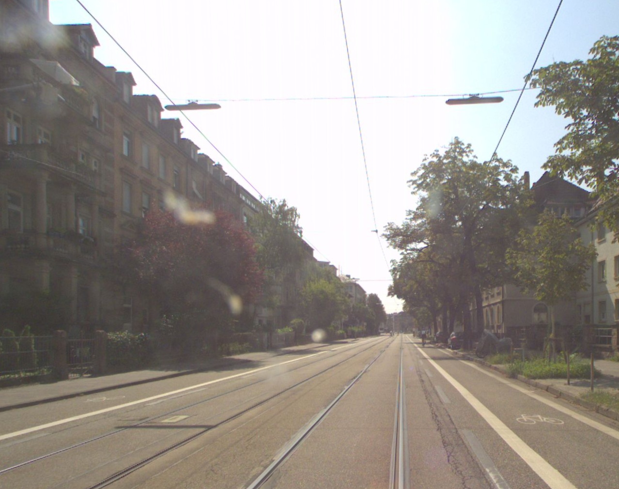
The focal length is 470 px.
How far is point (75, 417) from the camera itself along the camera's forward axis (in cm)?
924

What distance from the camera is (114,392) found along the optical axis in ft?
44.3

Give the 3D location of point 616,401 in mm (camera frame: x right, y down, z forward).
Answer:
(5915, 2911, 7815)

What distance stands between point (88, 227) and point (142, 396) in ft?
62.7

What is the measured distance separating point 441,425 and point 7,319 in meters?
17.6

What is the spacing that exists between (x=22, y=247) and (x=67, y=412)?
1452 centimetres

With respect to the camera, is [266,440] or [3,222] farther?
[3,222]

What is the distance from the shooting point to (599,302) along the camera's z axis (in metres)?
31.9

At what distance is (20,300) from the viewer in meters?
19.0

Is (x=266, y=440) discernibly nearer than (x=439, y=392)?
Yes

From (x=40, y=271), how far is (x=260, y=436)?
18590 mm

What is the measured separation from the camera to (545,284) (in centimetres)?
1456

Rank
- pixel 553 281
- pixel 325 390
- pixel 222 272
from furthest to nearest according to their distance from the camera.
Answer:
pixel 222 272 → pixel 553 281 → pixel 325 390

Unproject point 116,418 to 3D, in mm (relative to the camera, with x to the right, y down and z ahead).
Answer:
(-3384, 3132, 8852)

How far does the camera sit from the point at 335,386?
12901 millimetres

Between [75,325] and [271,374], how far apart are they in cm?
1118

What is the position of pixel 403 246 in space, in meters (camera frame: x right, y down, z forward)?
(6.76, 0.13, 32.54)

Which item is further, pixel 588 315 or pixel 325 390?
pixel 588 315

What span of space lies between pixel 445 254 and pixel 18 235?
22109mm

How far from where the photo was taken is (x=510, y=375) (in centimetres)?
1479

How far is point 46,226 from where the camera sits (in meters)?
23.0

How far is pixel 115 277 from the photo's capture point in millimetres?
30858

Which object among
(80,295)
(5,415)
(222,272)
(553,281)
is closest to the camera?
(5,415)
